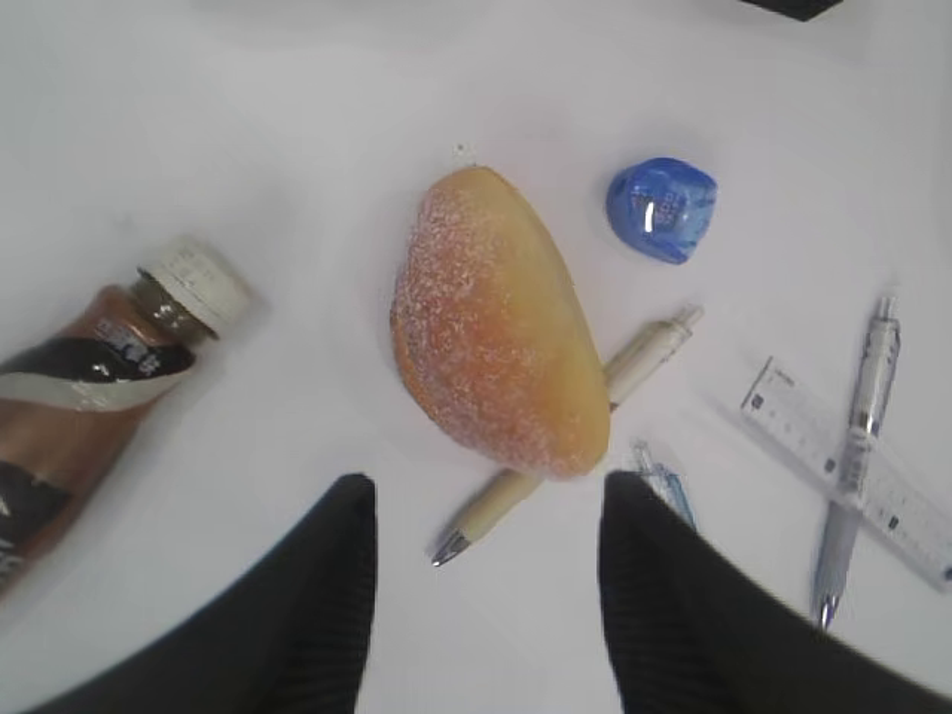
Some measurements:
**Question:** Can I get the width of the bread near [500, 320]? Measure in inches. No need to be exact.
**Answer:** 3 inches

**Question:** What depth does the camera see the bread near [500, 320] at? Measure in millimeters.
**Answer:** 220 millimeters

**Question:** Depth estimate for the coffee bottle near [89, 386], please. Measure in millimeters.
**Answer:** 209 millimeters

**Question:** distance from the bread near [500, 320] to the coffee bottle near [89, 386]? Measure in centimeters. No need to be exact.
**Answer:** 12 centimeters

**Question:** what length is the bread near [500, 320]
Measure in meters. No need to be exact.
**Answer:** 0.10 meters

